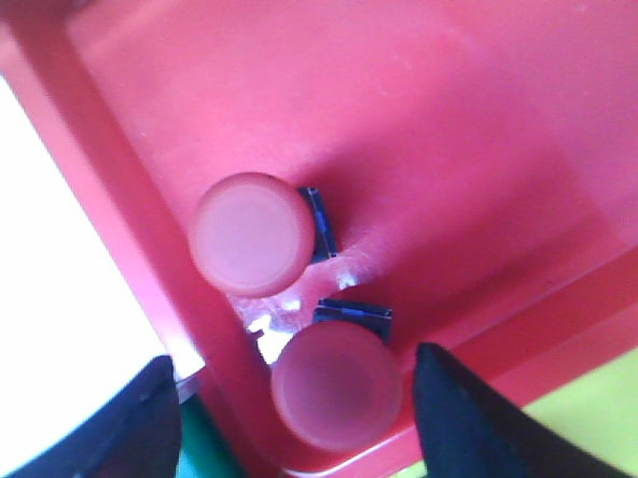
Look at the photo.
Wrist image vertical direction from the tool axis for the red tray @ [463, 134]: Up.
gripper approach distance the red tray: 5 inches.
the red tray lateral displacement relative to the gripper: Right 3 inches.
